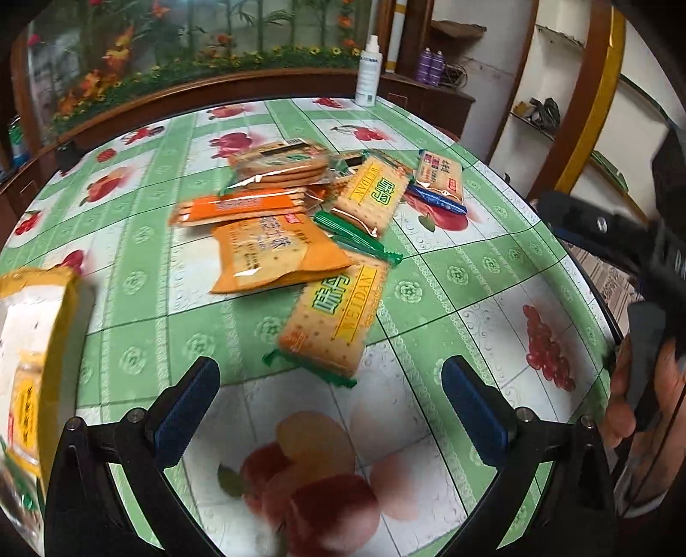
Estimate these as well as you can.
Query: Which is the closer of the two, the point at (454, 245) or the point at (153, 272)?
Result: Comparing how far the point at (454, 245) and the point at (153, 272) are from the camera, the nearer is the point at (153, 272).
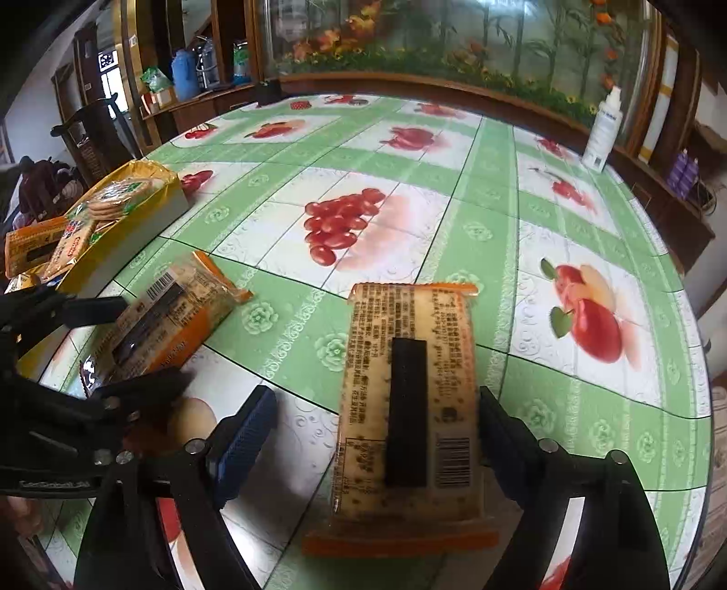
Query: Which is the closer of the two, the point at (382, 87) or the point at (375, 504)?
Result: Comparing how far the point at (382, 87) and the point at (375, 504) are from the camera, the nearer is the point at (375, 504).
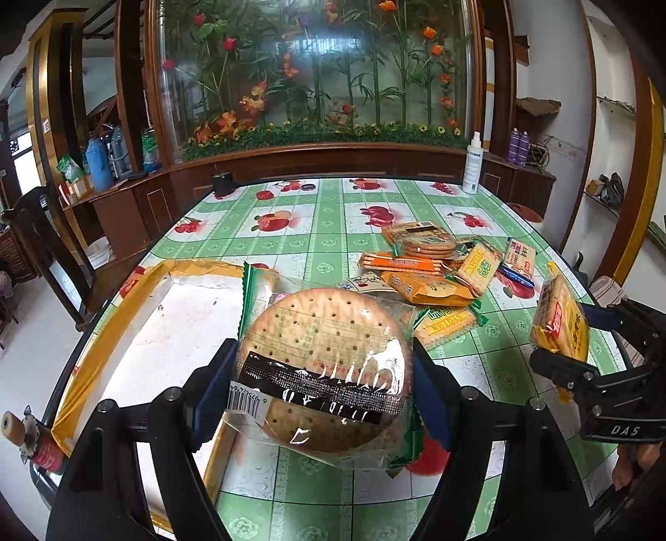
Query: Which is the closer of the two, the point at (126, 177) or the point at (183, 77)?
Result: Comparing how far the point at (126, 177) and the point at (183, 77) are from the camera, the nearer is the point at (183, 77).
